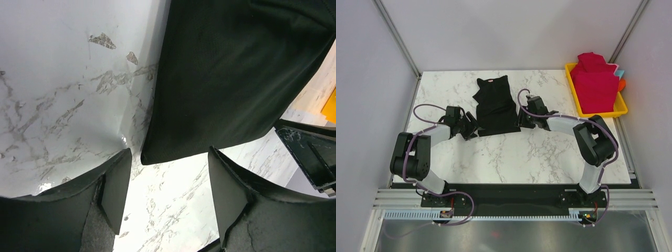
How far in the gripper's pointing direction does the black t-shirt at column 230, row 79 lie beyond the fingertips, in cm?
6.7

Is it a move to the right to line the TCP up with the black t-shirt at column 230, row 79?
Yes

